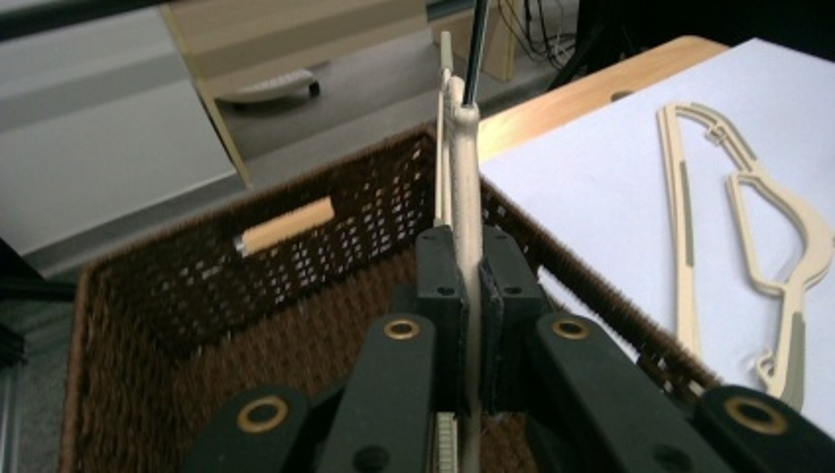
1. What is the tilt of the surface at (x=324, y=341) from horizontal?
1 deg
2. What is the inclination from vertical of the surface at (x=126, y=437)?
3 deg
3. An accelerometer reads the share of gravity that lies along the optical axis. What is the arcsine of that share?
46 deg
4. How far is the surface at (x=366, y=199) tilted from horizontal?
89 deg
